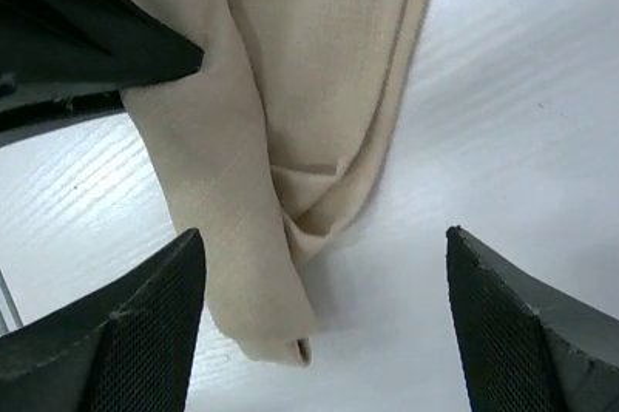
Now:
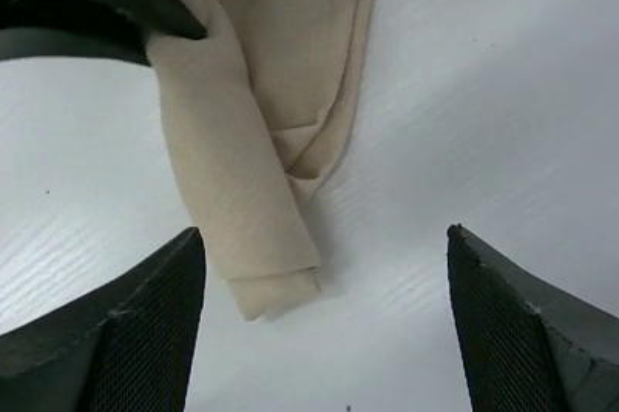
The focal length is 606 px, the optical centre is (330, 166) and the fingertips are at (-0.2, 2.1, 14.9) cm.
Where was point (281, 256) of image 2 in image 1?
[260, 328]
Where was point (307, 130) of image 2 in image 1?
[323, 180]
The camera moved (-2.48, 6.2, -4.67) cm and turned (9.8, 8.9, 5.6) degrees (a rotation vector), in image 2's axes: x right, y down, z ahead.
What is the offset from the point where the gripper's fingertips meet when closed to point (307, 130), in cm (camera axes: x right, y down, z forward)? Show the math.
In image 1: (323, 180)
Lens distortion: small
With the camera's turn undone = (323, 180) rotated by (-9.8, -8.9, -5.6) degrees = (233, 291)
Disparity in y = 291 - 130 = 161 px
Pixels from centre = 291 - 166 = 125 px
Depth = (focal length * move down - pixels from centre * move ahead) / disparity = (606 * 6.2 - 125 * (-4.67)) / 161 = (3757.2 - (-583.75)) / 161 = 4340.95 / 161 = 27.0 cm
Right of the camera = (x - centre x) * depth / focal length = (307 - 330) * 27.0 / 606 = -1.0 cm
Down from the camera = (y - centre y) * depth / focal length = (130 - 166) * 27.0 / 606 = -1.6 cm
Offset = (right, down, depth) - fingertips = (-1.0, -1.6, 27.0) - (-0.2, 2.1, 14.9) = (-0.8, -3.7, 12.1) cm
Between the fingers? no
